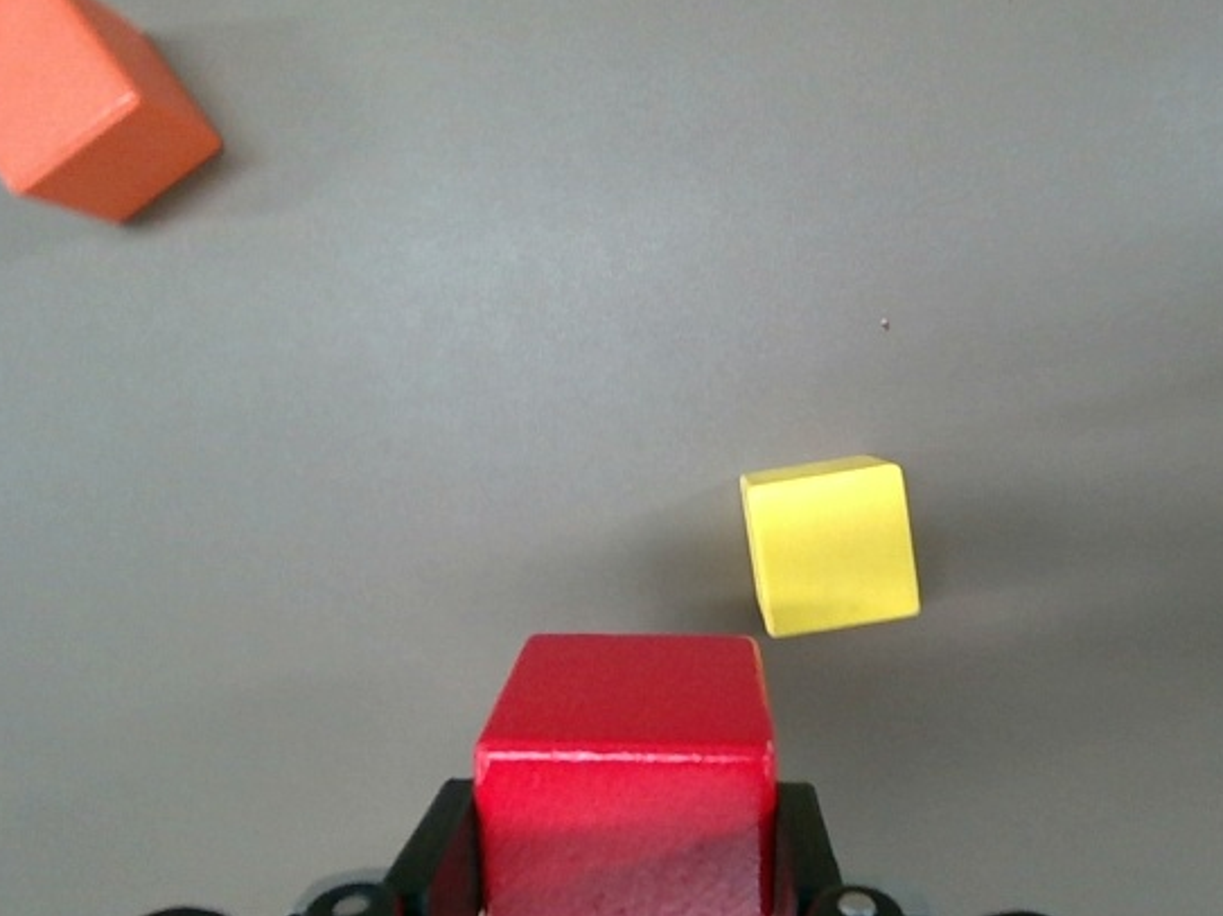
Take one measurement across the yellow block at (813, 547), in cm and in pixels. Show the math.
Actual size: about 5.1 cm
Opposite edges: (750, 556), (911, 534)
Apparent size = sqrt((911 - 750)^2 + (556 - 534)^2) = 162 px
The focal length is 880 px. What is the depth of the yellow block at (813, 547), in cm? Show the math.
Distance = focal length * actual size / apparent size = 880 * 5.1 / 162 = 27.7 cm
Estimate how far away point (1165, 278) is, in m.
0.312
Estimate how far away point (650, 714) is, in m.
0.156
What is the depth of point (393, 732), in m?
0.331
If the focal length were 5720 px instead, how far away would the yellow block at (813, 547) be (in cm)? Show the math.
Distance = focal length * actual size / apparent size = 5720 * 5.1 / 162 = 180.1 cm
